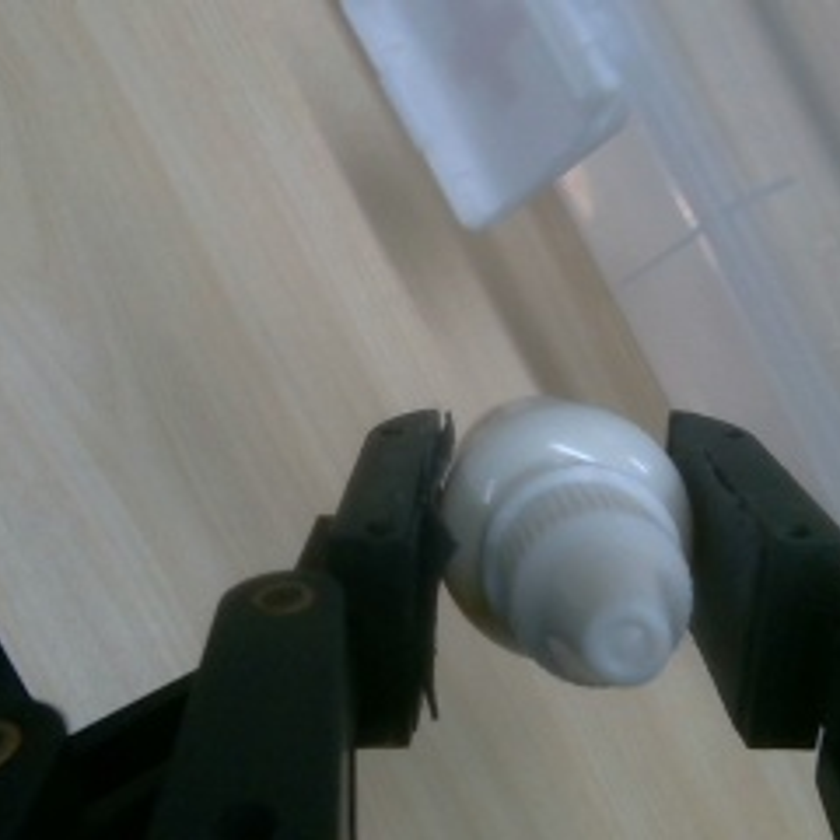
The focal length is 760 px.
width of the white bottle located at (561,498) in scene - 2.6 centimetres
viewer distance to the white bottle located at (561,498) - 8.0 centimetres
